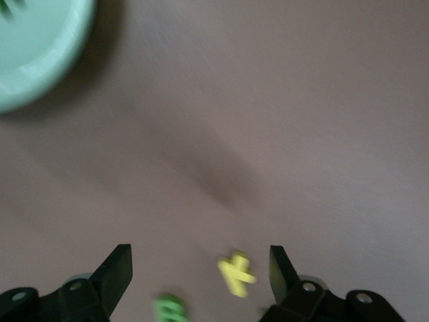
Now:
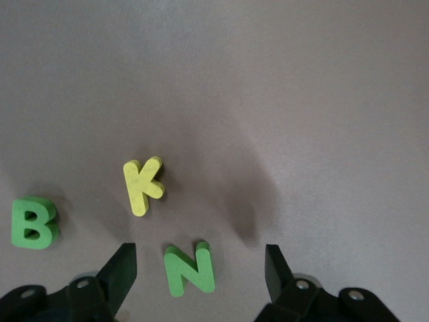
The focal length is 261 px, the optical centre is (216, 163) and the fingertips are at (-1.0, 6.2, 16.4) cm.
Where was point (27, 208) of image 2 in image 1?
[165, 305]
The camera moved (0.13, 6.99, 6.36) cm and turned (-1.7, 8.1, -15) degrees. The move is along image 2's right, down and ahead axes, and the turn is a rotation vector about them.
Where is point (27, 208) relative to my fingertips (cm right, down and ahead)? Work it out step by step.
Match in image 1: (165, 305)
Lens distortion: small
With the camera's turn undone = (165, 305) rotated by (1.7, -8.1, 15) degrees = (91, 278)
Parallax in y = 278 - 208 = 70 px
Pixels from centre = 278 - 163 = 115 px
Depth = (focal length * move down - pixels from centre * move ahead) / parallax = (261 * 6.99 - 115 * 6.36) / 70 = (1824.39 - 731.4) / 70 = 1092.99 / 70 = 15.6 cm
Right of the camera: about -11.5 cm
Down from the camera: about 2.7 cm
From the fingertips = (right, down, depth) - fingertips = (-11.5, 2.7, 15.6) - (-1.0, 6.2, 16.4) = (-10.5, -3.5, -0.8) cm
Would closing now pinch that exact spot? no
